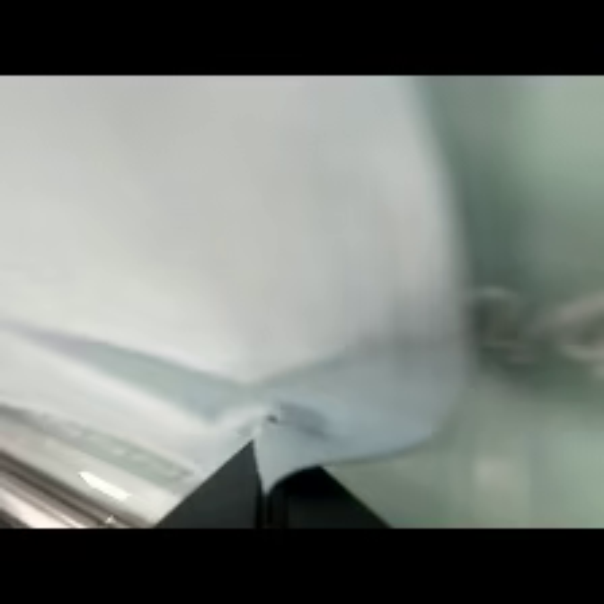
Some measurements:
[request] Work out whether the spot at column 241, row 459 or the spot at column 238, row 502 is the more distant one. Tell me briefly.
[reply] Probably the spot at column 241, row 459.
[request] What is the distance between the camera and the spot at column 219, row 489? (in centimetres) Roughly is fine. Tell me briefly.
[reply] Around 15 cm.
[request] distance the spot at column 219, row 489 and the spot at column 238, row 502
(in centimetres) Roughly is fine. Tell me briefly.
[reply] Around 1 cm.
